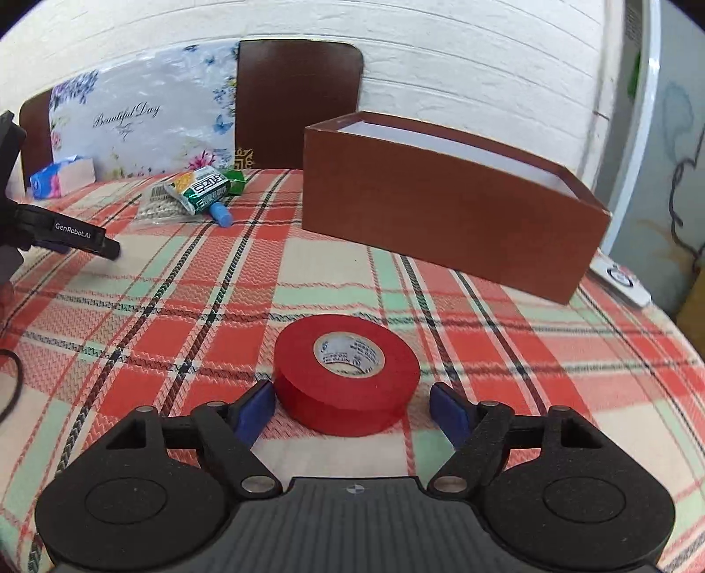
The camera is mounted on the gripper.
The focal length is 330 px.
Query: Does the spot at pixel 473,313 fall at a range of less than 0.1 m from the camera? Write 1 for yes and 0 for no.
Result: 0
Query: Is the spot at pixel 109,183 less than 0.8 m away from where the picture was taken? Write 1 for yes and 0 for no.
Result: 1
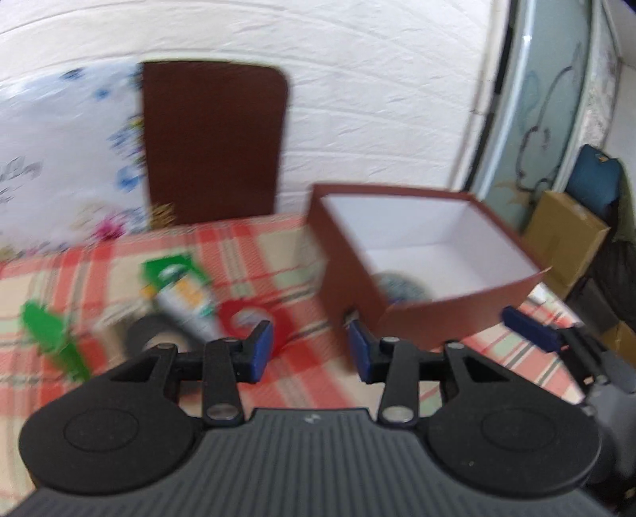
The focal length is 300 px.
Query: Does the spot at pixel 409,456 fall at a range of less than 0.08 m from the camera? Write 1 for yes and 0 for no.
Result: 1
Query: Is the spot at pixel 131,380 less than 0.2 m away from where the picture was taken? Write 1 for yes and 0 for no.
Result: 1
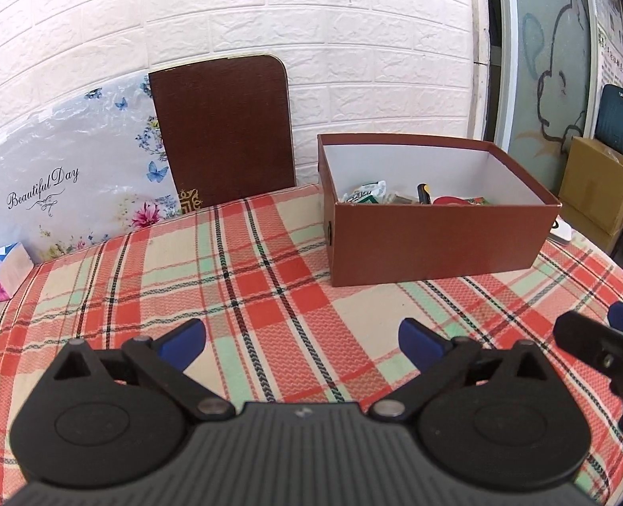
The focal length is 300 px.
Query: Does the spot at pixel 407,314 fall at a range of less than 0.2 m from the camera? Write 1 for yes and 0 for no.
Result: 0
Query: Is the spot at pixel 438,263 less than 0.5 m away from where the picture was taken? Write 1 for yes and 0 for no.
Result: 1
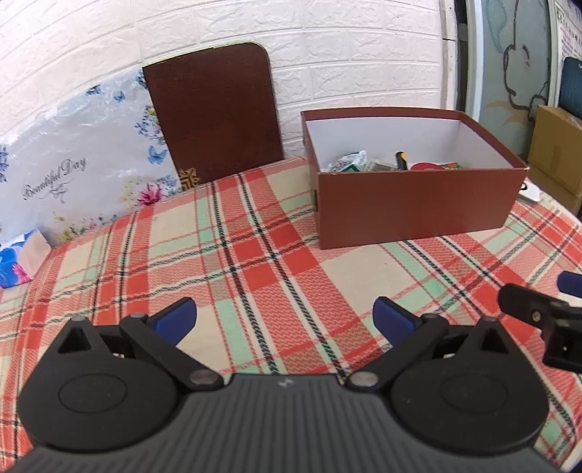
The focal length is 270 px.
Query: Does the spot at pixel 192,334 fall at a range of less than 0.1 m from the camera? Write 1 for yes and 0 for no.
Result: 0
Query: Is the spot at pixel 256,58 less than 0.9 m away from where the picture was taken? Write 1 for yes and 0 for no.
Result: 1
